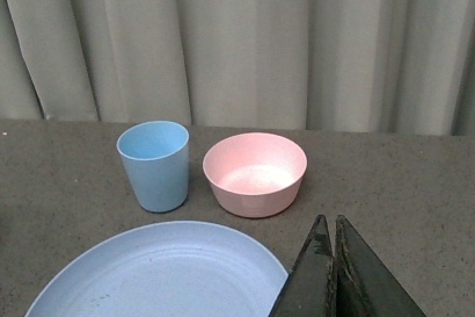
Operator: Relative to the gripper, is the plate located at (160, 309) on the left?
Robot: Yes
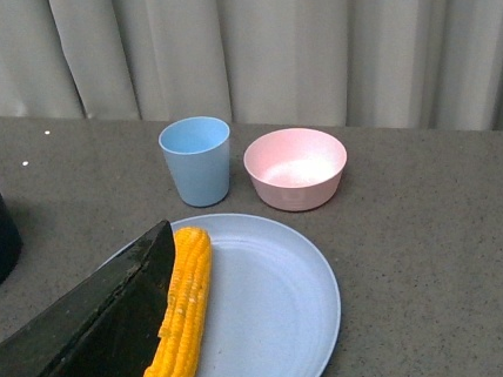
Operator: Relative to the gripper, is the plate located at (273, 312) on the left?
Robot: Yes
